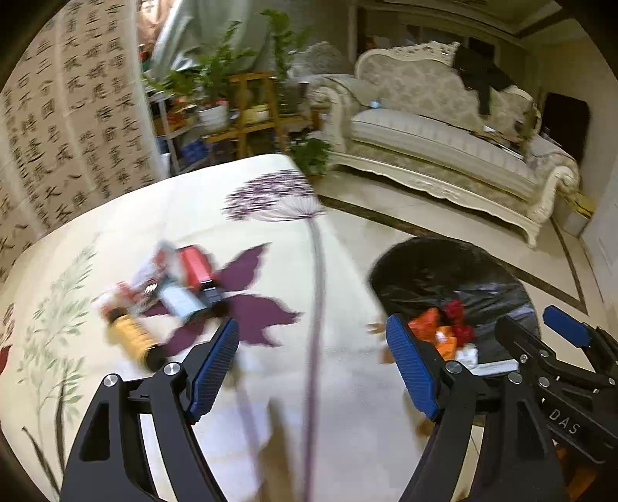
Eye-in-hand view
Which one is closer to the lens, the flower-print tablecloth at (270, 239) or the yellow spool at (131, 338), in this image?

the yellow spool

If you measured straight from the flower-print tablecloth at (270, 239) to the yellow spool at (131, 338) with a ruler, what would you get in m?

about 0.151 m

Estimate depth: the red spool at (195, 265). (in m)

about 0.176 m

How much distance separates the camera from the surface at (274, 325) in m?

about 0.161 m

which is nearer, the surface at (445, 204) or the bin at (444, 270)

the bin at (444, 270)

In terms of depth, which comes first from the camera: the surface at (496, 344) or the pale blue spool at (180, 301)?

the pale blue spool at (180, 301)

Verify: the surface at (437, 318) has smaller depth from the camera than the surface at (291, 125).

yes

